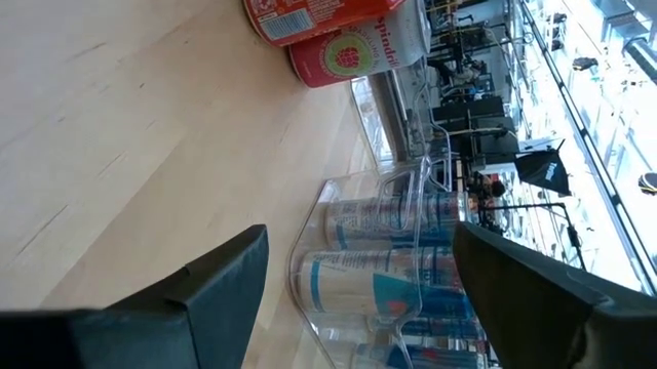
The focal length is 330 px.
Input: In the tool frame, what's the up-or-down component of the offset to the red can seen at <288, 21> from the tool axis?
Output: 8.2 cm up
Input: What distance along the pointing axis separates the jaws from the red can seen at <288, 21>?
Output: Approximately 18.3 cm
Input: In this picture, the red can seen at <288, 21> is left of the gripper or right?
Output: Left
